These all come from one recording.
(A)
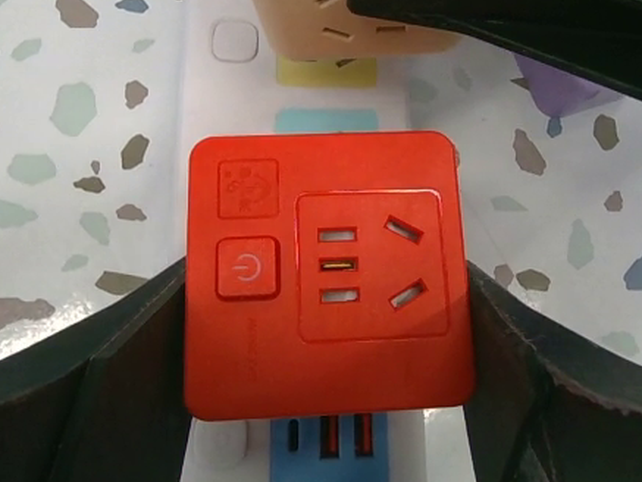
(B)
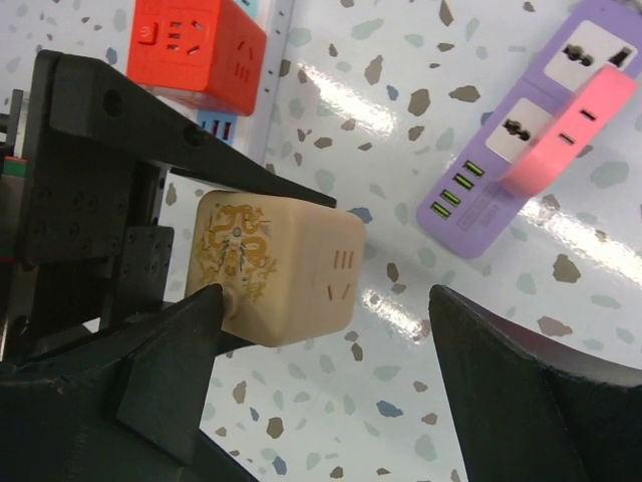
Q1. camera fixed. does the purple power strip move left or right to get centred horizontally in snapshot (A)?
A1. left

